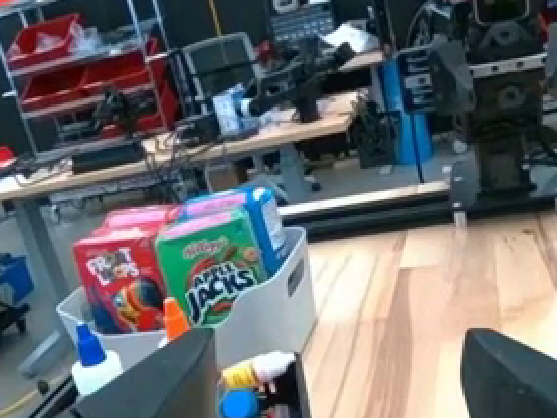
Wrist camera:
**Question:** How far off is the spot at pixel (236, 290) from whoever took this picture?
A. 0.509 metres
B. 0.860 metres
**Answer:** A. 0.509 metres

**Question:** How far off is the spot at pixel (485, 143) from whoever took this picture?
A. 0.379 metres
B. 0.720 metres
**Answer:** B. 0.720 metres

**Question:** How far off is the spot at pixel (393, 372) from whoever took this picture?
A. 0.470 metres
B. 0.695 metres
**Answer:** A. 0.470 metres

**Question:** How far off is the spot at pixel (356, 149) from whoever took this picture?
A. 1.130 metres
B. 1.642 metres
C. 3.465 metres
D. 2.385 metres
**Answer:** D. 2.385 metres

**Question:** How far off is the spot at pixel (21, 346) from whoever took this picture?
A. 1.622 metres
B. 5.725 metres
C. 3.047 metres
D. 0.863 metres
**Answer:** C. 3.047 metres

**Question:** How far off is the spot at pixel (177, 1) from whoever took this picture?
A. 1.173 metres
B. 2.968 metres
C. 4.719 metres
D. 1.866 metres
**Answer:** C. 4.719 metres

